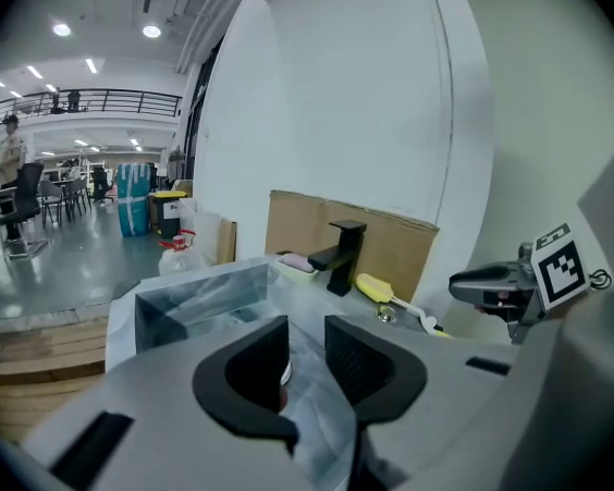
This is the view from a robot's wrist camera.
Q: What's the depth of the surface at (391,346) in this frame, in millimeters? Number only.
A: 67
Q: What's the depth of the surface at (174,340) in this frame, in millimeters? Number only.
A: 281
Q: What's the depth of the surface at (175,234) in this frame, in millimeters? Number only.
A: 1793
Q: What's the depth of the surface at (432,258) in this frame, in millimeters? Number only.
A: 313
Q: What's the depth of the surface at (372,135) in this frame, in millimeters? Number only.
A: 371
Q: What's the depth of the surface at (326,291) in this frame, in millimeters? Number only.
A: 383
